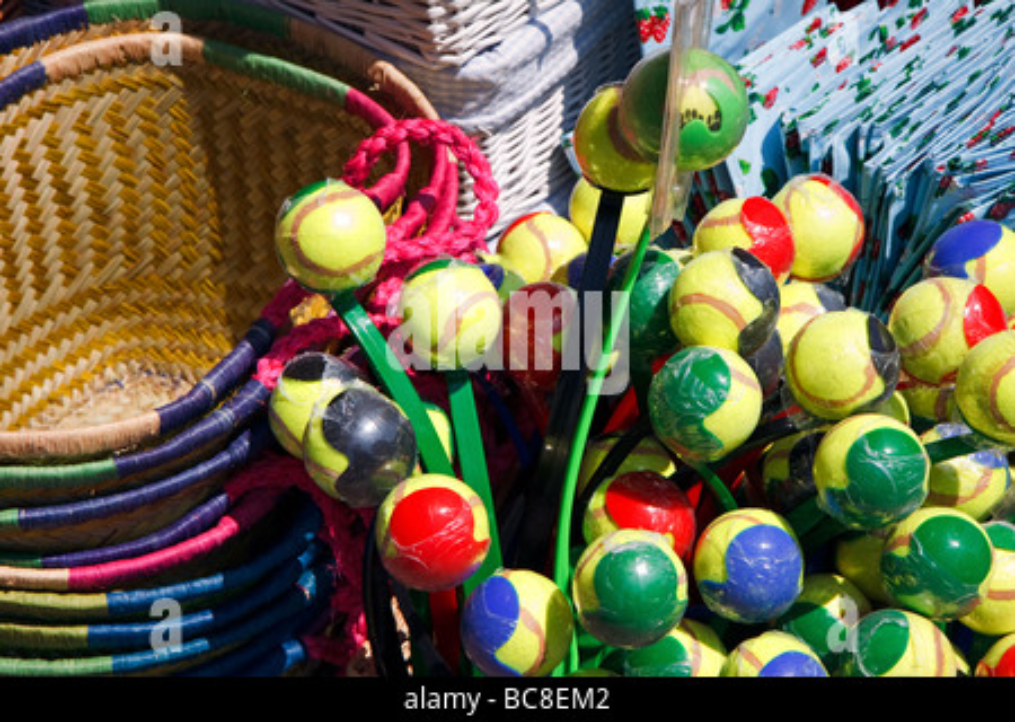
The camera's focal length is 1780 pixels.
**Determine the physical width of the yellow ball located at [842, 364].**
62 millimeters.

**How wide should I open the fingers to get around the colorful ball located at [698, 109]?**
64 millimeters.

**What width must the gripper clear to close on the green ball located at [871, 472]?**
65 millimeters.

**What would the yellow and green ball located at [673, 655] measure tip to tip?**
70 millimeters.

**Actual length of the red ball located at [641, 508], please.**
60 millimeters.

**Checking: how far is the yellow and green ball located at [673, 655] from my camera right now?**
1009 millimeters.

